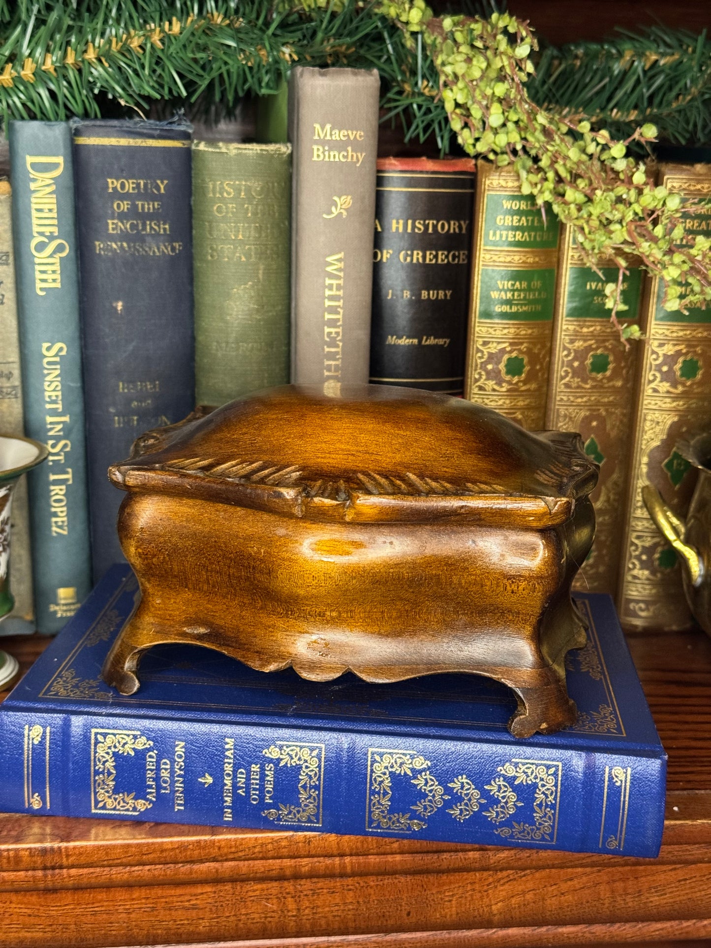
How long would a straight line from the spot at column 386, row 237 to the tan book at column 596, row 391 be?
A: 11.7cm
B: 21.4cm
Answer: A
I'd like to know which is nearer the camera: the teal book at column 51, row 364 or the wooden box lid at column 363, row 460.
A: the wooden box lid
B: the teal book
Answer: A
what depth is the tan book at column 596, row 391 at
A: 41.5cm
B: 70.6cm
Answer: B
